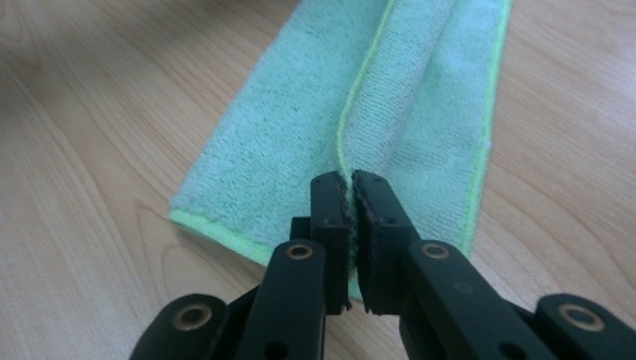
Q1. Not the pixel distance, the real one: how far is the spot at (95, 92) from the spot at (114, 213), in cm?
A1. 8.9 centimeters

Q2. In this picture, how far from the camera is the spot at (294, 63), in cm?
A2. 18.9 centimeters

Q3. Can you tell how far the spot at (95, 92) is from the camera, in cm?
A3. 19.8 centimeters

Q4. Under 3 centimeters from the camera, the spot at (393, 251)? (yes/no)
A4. no

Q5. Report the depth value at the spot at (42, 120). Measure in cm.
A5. 19.1 centimeters

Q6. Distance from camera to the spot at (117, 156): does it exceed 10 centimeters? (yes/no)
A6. yes

